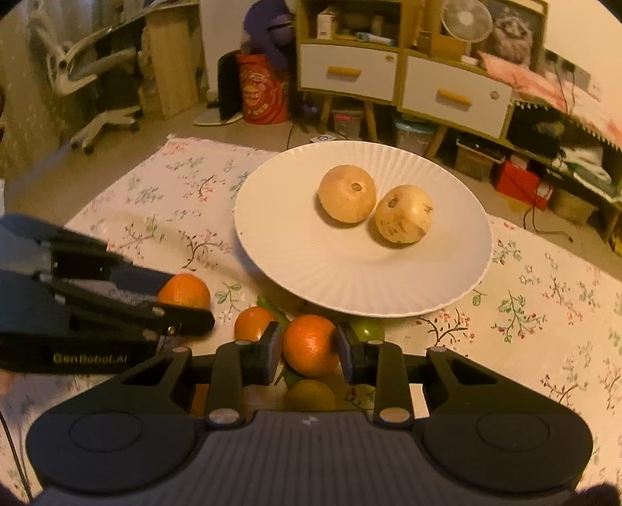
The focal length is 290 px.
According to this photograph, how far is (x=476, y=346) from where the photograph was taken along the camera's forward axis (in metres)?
0.175

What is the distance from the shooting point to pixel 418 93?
0.792 meters

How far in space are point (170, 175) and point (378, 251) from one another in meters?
0.271

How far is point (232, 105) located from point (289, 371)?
1339mm

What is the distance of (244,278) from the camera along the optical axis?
21.5cm

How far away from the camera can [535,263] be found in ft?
0.741

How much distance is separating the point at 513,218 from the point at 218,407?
1.024 m

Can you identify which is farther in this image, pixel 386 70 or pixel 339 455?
pixel 386 70

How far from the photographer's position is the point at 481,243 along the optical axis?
0.196 m

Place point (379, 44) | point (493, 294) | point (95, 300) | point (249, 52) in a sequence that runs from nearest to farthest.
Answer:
point (95, 300), point (493, 294), point (379, 44), point (249, 52)

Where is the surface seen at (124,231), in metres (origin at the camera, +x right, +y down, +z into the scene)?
(-0.191, -0.035, 0.255)

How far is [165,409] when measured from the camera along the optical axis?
2.11 inches

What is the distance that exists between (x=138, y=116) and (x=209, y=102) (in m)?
0.499

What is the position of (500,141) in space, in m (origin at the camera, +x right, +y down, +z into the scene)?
(0.647, -0.413, 0.750)

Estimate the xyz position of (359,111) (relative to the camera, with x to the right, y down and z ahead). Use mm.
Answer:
(195, -583, 984)

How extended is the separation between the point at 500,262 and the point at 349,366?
21.0 cm

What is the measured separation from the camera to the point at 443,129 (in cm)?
86.2

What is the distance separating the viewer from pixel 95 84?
1103 mm

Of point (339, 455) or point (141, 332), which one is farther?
point (141, 332)

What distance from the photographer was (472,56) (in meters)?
0.717

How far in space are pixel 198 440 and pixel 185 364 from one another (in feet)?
0.121

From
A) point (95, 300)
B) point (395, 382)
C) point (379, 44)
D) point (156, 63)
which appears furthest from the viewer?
point (156, 63)

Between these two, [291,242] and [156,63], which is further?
[156,63]
